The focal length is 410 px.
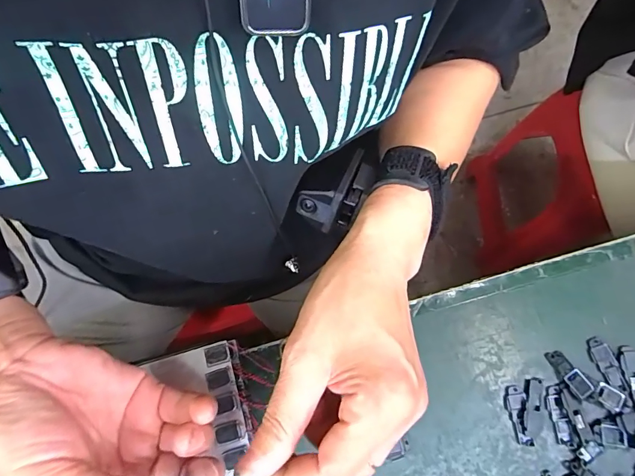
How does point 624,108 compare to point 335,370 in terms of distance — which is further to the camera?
point 624,108

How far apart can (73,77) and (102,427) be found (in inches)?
6.91

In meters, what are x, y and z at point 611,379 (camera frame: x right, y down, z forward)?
(0.215, 0.104, 0.287)

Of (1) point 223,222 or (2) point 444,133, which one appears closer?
(1) point 223,222

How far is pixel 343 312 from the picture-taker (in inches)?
7.64

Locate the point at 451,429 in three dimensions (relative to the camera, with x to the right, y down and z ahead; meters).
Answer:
(0.096, 0.138, 0.286)

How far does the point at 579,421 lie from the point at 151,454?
0.925 feet

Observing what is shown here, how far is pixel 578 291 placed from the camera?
308mm

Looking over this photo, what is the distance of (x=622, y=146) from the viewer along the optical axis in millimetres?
552

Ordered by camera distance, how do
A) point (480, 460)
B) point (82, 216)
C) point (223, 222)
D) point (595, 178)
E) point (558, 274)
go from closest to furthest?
point (82, 216) → point (223, 222) → point (480, 460) → point (558, 274) → point (595, 178)

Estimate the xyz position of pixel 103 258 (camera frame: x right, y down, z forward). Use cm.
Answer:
(-18.9, 1.8, 36.9)

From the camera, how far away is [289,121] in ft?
0.643

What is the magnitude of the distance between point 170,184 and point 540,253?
73.6 cm

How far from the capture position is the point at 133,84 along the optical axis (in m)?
0.174

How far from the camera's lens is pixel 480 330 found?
30.3cm

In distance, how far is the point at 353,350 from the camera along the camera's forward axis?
0.611 feet

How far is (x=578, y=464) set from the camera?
0.272 m

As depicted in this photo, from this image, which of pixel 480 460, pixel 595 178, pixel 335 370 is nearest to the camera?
pixel 335 370

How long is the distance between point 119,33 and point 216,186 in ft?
0.273

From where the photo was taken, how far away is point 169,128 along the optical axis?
19.4 centimetres

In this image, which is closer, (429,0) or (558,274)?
(429,0)

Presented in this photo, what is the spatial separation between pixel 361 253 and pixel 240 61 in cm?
10.5

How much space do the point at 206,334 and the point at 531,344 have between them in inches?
17.76
